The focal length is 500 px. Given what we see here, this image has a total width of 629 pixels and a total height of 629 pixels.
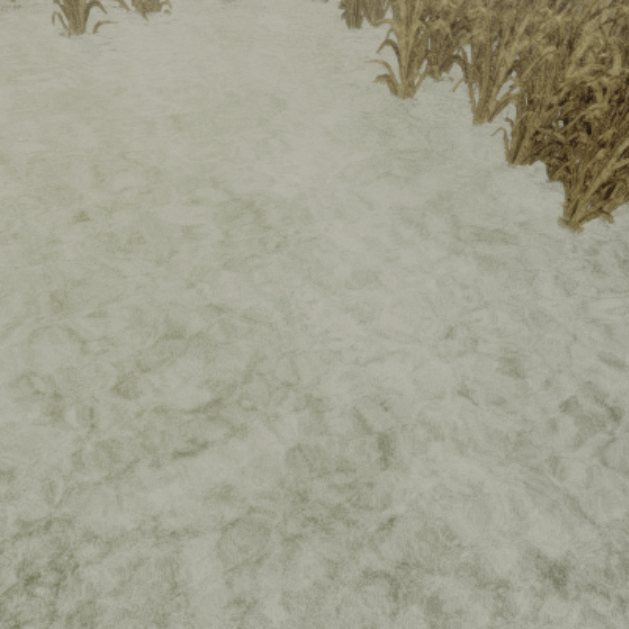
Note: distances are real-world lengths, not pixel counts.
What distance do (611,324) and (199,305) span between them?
351 centimetres

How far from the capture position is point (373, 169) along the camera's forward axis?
225 inches

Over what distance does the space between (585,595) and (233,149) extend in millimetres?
5249

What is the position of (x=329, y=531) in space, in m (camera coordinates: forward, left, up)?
(3.24, -0.08, -1.32)

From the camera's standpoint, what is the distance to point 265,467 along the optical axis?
11.4 ft

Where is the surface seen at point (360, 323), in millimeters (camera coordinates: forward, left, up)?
(4293, -384, -53)

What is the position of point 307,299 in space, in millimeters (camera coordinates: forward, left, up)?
(4436, 70, 150)

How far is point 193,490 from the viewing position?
3.35 metres

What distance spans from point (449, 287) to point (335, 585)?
262 cm

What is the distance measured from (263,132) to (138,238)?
2.36 metres

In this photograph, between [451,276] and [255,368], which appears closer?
[255,368]

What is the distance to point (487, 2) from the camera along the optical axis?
583 centimetres

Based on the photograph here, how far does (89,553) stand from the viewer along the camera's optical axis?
3050mm

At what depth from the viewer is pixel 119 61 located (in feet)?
24.0

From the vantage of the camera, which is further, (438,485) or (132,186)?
(132,186)

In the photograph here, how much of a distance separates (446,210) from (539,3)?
331 cm

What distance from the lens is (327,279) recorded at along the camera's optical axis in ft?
15.1

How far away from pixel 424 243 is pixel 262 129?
9.04 feet

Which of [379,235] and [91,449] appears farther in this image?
[379,235]

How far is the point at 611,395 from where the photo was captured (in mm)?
3927

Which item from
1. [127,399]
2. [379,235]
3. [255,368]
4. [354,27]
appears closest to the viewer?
[127,399]

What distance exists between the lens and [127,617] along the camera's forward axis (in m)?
2.88

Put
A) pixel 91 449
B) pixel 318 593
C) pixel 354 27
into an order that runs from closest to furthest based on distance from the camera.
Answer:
1. pixel 318 593
2. pixel 91 449
3. pixel 354 27
